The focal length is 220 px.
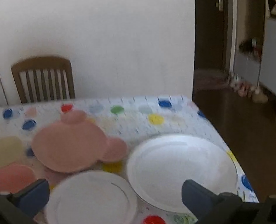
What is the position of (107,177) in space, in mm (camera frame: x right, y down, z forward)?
(-57, 123, 391)

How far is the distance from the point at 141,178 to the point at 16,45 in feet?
4.022

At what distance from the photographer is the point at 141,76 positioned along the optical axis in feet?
4.527

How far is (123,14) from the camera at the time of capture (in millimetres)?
1189

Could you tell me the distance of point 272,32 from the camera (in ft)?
6.396

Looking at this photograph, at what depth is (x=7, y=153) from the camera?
0.415m

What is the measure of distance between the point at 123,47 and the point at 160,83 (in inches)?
13.04

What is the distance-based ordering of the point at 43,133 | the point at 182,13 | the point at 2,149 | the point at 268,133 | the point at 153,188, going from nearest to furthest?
1. the point at 153,188
2. the point at 2,149
3. the point at 43,133
4. the point at 182,13
5. the point at 268,133

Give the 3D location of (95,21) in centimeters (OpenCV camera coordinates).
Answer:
(-23.6, -54.0, 118.8)

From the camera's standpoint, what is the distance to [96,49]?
1.270 meters

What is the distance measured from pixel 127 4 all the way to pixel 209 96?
1.602m

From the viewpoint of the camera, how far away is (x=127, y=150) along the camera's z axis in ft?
1.397

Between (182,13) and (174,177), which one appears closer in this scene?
(174,177)

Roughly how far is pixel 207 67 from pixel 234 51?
1.565ft

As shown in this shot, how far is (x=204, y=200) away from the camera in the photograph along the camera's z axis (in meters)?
0.101

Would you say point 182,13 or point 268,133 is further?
point 268,133

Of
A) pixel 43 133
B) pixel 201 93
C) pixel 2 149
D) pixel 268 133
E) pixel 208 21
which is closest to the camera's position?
pixel 2 149

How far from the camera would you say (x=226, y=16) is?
2733 millimetres

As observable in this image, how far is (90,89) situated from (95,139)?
944 millimetres

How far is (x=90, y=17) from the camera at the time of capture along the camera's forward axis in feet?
3.853

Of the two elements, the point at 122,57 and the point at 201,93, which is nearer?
the point at 122,57

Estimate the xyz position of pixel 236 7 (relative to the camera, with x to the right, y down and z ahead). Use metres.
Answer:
(1.363, -1.440, 2.518)

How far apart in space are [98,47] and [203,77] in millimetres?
1982
